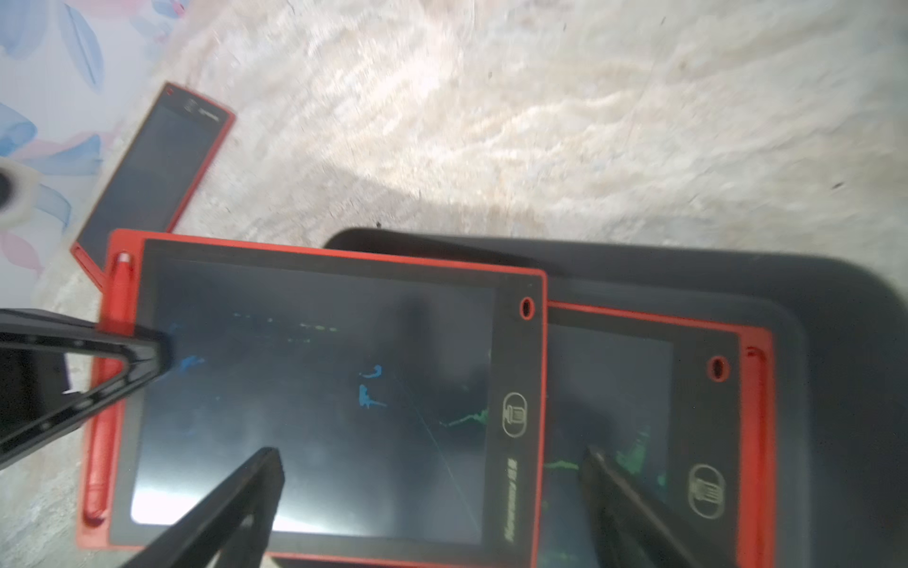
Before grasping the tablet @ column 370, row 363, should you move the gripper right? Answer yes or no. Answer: no
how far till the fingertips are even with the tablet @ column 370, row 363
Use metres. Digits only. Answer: 0.064
